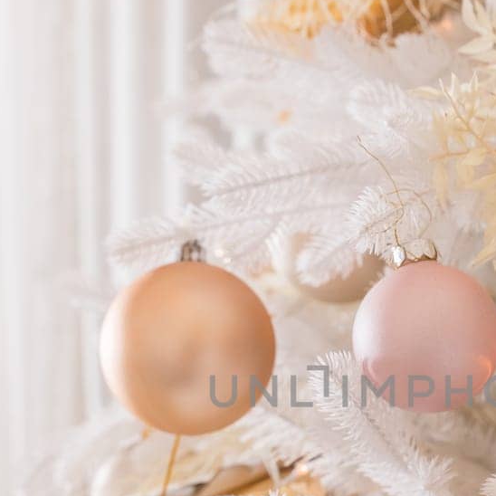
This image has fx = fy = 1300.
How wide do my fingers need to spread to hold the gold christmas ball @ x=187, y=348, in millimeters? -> About 82 mm
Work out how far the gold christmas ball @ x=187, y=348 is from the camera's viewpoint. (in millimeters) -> About 617 mm
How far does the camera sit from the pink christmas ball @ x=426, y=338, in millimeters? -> About 536 mm
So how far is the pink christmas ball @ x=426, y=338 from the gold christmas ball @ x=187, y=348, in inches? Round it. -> About 5 in
